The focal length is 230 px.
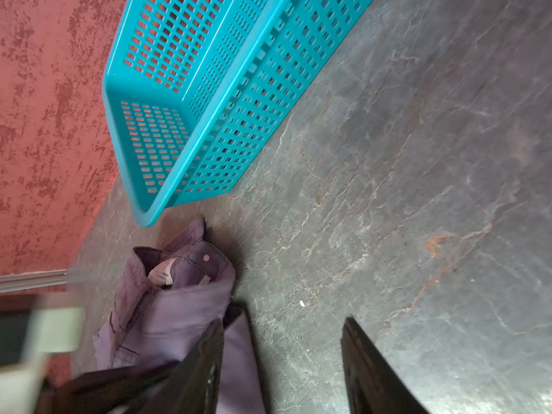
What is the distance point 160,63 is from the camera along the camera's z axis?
34.4cm

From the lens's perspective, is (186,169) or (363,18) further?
(363,18)

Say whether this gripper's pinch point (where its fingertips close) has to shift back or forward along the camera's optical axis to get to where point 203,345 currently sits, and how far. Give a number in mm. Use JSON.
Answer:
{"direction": "back", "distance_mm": 17}

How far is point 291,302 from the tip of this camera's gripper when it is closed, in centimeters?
15.4

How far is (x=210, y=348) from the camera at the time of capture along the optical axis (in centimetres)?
8.2

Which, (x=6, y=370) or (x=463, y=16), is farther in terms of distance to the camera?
(x=463, y=16)

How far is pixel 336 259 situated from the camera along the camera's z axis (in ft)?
0.708

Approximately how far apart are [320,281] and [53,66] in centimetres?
51.2

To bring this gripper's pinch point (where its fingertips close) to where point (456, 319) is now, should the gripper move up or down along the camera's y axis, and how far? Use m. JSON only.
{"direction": "down", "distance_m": 0.023}

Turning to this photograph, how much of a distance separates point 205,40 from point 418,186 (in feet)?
1.141

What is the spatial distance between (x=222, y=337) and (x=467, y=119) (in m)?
0.202

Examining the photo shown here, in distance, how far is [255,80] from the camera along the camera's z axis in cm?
18.4

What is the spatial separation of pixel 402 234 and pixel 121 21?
1.330 ft

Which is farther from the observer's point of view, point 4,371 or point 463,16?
point 463,16

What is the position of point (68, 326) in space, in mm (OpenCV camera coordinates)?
(-137, 74, 156)

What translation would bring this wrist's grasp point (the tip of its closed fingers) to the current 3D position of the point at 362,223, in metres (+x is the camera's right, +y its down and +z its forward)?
(0.074, -0.036, 0.107)

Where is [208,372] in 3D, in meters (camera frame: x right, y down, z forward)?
(-0.023, 0.052, 0.079)

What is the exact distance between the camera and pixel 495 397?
14.6cm

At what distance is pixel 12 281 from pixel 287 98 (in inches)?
40.43

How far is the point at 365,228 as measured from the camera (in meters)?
0.202

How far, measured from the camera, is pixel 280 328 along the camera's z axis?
0.250m

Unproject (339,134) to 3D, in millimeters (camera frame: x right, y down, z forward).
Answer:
(62, -65, 221)

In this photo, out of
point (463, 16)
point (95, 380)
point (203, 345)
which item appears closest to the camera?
point (203, 345)

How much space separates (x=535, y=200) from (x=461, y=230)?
0.133 feet

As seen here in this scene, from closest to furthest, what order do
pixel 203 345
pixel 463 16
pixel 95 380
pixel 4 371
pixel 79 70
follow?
pixel 203 345 → pixel 4 371 → pixel 463 16 → pixel 95 380 → pixel 79 70

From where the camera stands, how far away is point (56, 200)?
589mm

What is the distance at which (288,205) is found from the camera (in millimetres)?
253
